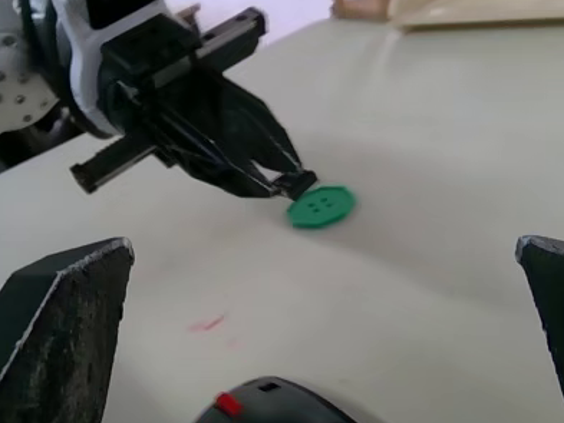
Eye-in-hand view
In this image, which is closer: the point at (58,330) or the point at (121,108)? the point at (58,330)
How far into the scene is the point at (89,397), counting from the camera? 79 millimeters
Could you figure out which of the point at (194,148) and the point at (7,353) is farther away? the point at (194,148)
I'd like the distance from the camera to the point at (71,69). 252 millimeters
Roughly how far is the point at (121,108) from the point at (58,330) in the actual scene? 186 millimeters
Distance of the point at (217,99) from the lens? 240 millimeters
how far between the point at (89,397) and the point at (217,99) 178 millimeters
